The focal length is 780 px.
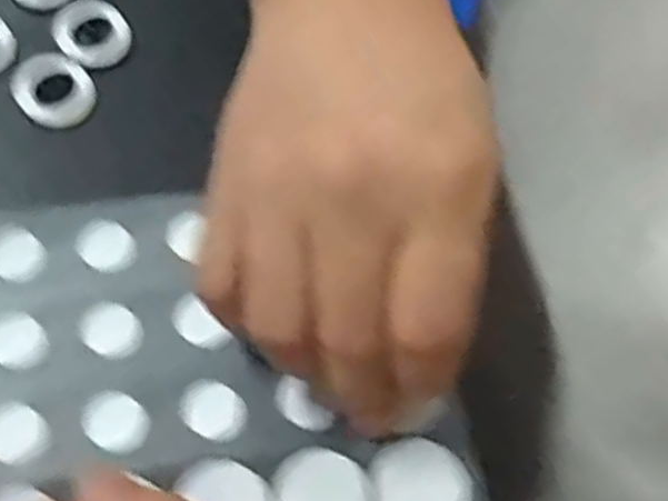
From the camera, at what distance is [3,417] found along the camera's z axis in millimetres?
242

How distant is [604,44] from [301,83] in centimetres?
12.3

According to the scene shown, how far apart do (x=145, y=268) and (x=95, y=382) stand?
43mm

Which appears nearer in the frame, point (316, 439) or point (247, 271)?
point (247, 271)

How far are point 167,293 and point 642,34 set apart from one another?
0.600ft

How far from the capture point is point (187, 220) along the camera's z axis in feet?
0.90

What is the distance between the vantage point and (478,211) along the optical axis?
20.6cm

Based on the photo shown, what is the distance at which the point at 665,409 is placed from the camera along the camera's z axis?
25.4 centimetres

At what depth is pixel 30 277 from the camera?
26.1cm

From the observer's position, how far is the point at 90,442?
0.24 m

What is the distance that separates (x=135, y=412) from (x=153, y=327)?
29mm

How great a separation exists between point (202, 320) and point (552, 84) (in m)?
0.16

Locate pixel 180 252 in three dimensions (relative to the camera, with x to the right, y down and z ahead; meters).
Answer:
(-0.056, 0.001, 0.272)

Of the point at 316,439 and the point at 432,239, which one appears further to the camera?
the point at 316,439

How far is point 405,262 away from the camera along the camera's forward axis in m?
0.21

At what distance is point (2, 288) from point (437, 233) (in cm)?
15.0

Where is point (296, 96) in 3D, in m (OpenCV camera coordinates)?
(-0.012, -0.045, 0.223)

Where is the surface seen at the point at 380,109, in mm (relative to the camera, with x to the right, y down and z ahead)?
(11, -38, 211)

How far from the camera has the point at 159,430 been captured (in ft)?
0.81

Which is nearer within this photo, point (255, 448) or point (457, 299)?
point (457, 299)

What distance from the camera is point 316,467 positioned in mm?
251
